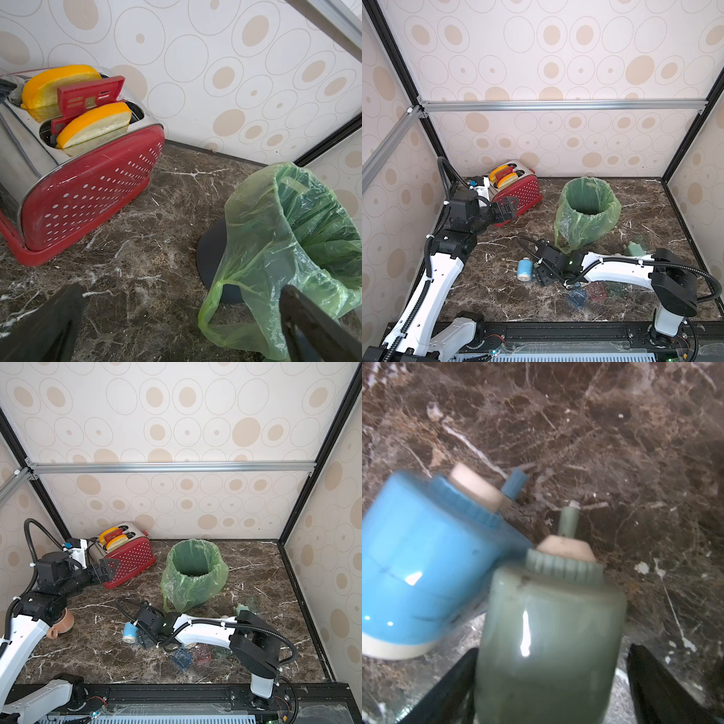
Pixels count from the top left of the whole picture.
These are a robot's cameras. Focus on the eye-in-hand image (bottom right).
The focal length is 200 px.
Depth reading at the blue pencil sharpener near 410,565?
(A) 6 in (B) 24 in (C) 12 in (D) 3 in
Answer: D
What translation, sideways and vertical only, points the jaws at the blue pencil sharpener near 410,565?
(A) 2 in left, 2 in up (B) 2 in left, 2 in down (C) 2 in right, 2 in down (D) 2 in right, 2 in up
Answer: A
